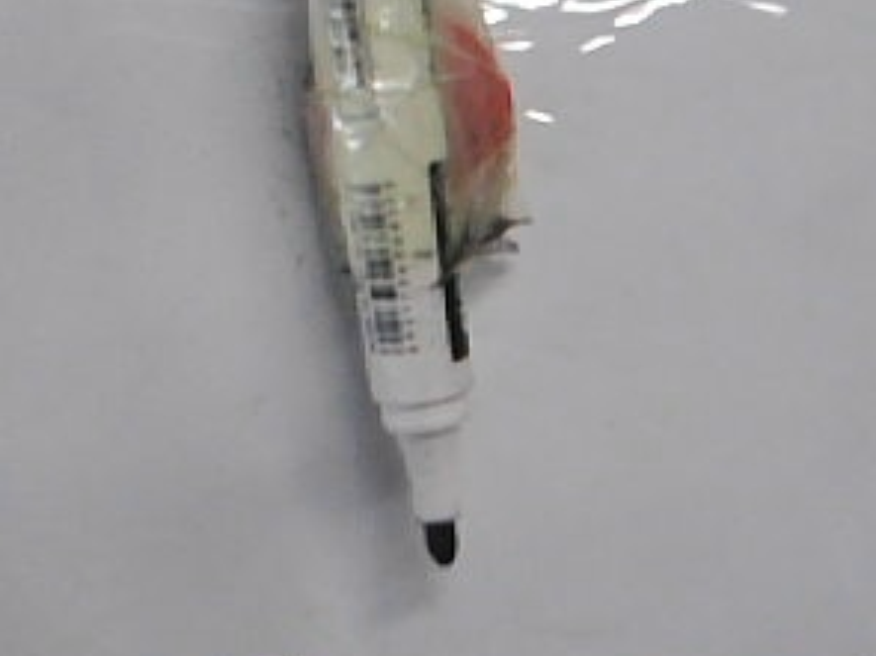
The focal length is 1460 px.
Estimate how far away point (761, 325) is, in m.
0.235
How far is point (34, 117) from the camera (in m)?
0.205
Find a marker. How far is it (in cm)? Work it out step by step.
Position in the image: (372, 57)
Opposite edges: (319, 137), (443, 125)
Span in pixels = √((443 − 319)² + (137 − 125)²) = 125 px
True span ≈ 1.7 cm
Depth = focal length × true span / span in pixels = 1460 × 1.7 / 125 = 19.9 cm
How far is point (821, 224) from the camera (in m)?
0.234
